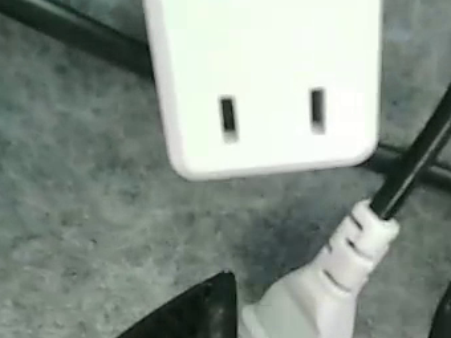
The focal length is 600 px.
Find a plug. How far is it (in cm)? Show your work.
Position in the image: (296, 332)
Opposite edges: (264, 294), (353, 328)
Size in the image = √((353 − 264)² + (328 − 294)²) = 95 px
Physical size ≈ 2.0 cm
Distance from the camera = focal length × physical size ÷ size in the image = 600 × 2.0 ÷ 95 = 12.6 cm
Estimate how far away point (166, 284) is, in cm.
12.9
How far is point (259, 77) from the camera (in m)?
0.078
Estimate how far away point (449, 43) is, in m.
0.097
